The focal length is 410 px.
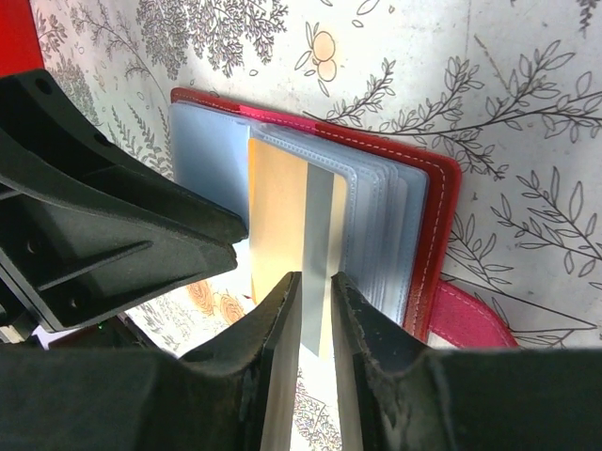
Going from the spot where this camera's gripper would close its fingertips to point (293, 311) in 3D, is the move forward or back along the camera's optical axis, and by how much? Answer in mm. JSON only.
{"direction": "back", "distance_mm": 46}

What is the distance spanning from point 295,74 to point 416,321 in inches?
3.98

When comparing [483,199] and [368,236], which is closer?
[483,199]

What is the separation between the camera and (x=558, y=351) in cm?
3.3

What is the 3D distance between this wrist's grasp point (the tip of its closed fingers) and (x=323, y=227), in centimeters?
1.9

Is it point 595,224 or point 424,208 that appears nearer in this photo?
point 595,224

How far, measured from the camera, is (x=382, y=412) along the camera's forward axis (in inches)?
1.94

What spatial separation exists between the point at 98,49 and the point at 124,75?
0.037 metres

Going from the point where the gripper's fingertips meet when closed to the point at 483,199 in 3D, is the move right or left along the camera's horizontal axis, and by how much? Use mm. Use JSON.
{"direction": "right", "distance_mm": 47}

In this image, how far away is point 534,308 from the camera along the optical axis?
11.4cm

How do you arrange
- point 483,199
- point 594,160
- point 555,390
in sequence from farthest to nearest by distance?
point 483,199 → point 594,160 → point 555,390

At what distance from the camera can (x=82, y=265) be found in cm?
17.0

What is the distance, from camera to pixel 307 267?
16.5cm

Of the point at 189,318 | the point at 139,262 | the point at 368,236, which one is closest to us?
the point at 368,236

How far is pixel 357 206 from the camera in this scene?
134mm

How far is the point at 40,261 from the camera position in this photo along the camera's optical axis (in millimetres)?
169

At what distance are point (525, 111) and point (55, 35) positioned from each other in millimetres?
353

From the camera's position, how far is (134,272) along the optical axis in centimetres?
17.7

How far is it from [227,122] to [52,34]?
0.807ft

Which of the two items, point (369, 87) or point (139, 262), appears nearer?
point (369, 87)

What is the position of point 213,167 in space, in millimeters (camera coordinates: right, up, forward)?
(-43, 28, 202)

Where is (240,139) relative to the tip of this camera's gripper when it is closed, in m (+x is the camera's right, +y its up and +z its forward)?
(-0.032, 0.057, 0.029)

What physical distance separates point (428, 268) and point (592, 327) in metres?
0.047

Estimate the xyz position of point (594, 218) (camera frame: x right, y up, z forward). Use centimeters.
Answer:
(7.2, 0.2, 9.6)

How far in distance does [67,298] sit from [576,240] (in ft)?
0.622

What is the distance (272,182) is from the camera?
16.6 centimetres

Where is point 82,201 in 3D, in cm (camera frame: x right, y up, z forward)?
(-8.3, 0.9, 15.7)
